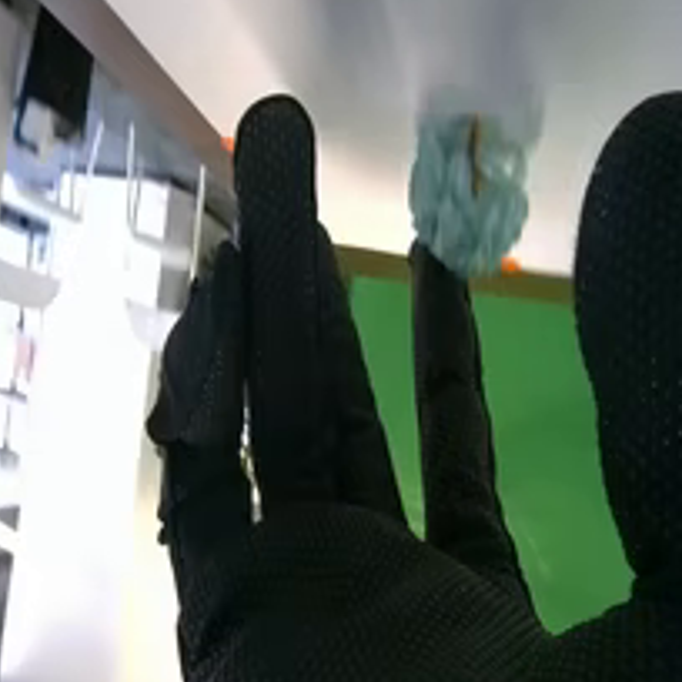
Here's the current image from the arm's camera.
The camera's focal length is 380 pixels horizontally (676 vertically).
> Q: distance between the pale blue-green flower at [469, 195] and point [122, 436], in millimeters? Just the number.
2731
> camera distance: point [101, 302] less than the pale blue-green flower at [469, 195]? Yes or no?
No.
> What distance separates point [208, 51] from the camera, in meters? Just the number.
0.139
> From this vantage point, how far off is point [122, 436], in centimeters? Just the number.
242.6
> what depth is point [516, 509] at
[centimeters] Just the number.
102.4
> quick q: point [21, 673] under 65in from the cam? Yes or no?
No.
